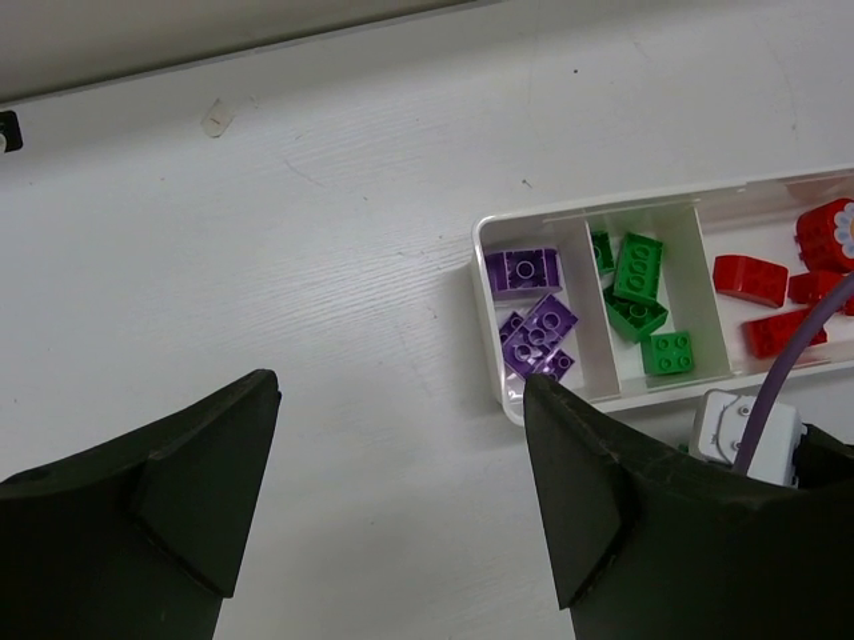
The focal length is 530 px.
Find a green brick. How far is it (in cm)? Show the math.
Location: (669, 354)
Opposite edges: (642, 357), (691, 350)
Apparent size = √((691 − 642)² + (357 − 350)²) = 49 px
Actual size ≈ 3.8 cm
Depth = focal length × actual size / apparent size = 530 × 3.8 / 49 = 41.1 cm
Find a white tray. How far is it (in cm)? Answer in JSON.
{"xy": [745, 219], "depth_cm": 46.2}
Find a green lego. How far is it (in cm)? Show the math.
Location: (635, 320)
Opposite edges: (623, 336), (635, 303)
Apparent size = √((635 − 623)² + (336 − 303)²) = 35 px
Actual size ≈ 2.9 cm
Depth = focal length × actual size / apparent size = 530 × 2.9 / 35 = 43.9 cm
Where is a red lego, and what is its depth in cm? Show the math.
Location: (749, 279)
Opposite edges: (745, 298), (755, 259)
Apparent size = √((755 − 745)² + (298 − 259)²) = 40 px
Actual size ≈ 3.5 cm
Depth = focal length × actual size / apparent size = 530 × 3.5 / 40 = 46.4 cm
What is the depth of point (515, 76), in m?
0.46
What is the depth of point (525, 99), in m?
0.46
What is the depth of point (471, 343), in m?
0.43
